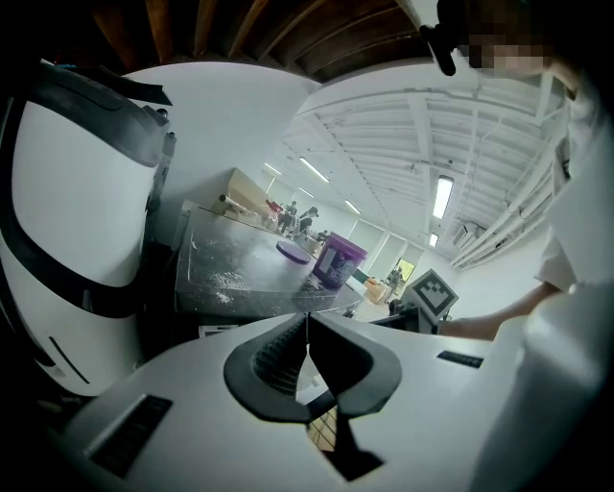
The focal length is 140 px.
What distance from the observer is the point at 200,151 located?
99.8 centimetres

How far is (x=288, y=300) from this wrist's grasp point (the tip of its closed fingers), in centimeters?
18.9

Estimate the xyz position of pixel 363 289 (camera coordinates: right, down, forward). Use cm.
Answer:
(131.1, 106.5, 309.9)

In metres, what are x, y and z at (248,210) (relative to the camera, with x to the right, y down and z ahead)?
(-0.412, -0.234, 1.004)

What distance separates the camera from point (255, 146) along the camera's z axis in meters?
1.28

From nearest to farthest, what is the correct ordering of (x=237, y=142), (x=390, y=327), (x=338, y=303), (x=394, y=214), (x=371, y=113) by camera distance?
(x=390, y=327)
(x=338, y=303)
(x=237, y=142)
(x=371, y=113)
(x=394, y=214)

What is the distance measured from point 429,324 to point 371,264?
5211mm

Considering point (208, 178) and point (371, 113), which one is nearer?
point (208, 178)

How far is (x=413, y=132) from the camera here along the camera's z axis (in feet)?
4.19

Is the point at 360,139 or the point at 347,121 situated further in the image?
the point at 360,139

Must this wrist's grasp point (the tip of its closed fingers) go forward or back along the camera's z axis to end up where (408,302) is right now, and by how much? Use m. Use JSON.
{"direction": "forward", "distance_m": 0.063}

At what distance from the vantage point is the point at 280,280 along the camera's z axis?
347 mm

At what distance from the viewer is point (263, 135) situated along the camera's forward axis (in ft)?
4.13

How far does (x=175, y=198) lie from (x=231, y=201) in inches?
34.55

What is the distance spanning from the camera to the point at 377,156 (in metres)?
2.22

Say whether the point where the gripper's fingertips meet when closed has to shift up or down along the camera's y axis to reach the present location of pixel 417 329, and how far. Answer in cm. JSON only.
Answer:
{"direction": "down", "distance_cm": 5.6}

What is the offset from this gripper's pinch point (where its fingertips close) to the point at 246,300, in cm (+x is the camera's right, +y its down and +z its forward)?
(-10.4, 3.9, 10.6)

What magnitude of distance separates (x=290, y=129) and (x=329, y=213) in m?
3.20

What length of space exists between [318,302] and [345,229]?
4.98m

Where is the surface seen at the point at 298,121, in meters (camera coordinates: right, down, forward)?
(-0.130, -2.353, 2.329)

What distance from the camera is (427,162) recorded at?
138.0cm

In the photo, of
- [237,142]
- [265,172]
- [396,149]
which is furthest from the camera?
[265,172]

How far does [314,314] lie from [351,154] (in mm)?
3296

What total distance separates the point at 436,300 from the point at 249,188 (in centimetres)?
156.7

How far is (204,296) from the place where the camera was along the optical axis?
0.566 ft

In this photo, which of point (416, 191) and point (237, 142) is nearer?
point (237, 142)

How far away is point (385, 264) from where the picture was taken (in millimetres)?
4606
